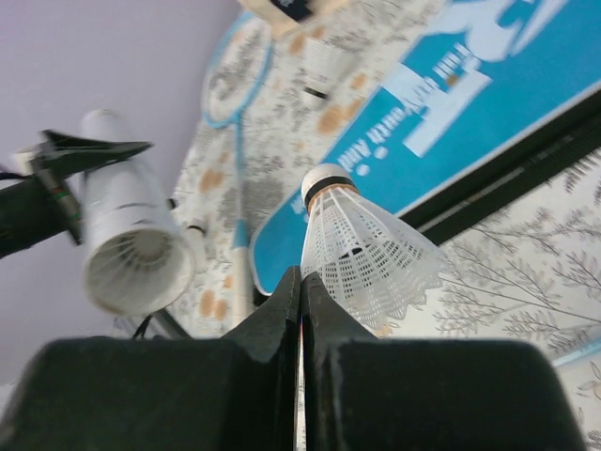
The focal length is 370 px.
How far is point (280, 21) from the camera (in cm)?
55.9
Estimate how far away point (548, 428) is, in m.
0.03
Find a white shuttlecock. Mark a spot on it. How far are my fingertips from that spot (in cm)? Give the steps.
Where the fingertips would meet: at (299, 277), depth ≈ 14.9 cm
White shuttlecock: at (329, 61), depth ≈ 41.4 cm
Ahead = object depth - fingertip depth = 41.4 - 14.9 = 26.5 cm
Right of the fingertips ≈ 3.0 cm
Down from the fingertips ≈ -20.9 cm
Total distance = sqrt(ahead^2 + right^2 + down^2) = sqrt(26.5^2 + 3.0^2 + (-20.9)^2) = 33.9 cm
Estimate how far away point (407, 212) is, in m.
0.31
